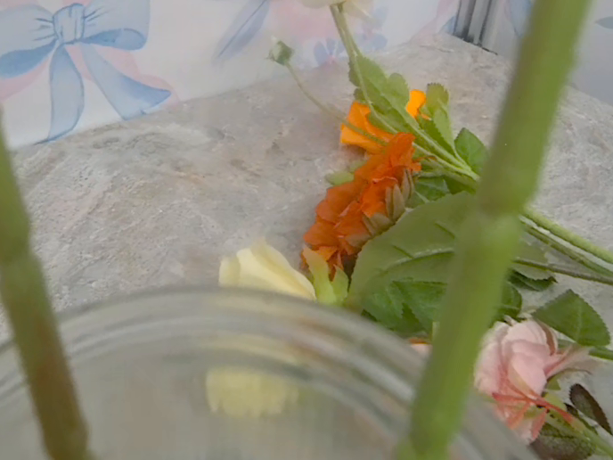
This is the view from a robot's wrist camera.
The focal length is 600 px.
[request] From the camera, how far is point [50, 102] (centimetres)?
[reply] ~47.6cm
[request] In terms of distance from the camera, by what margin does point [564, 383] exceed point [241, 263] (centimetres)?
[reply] ~5.4cm
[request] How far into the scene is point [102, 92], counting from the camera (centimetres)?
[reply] ~50.3cm
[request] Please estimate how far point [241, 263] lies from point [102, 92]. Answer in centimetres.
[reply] ~28.8cm
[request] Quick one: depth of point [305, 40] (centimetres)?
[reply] ~62.5cm
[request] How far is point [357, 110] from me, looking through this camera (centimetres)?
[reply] ~46.5cm
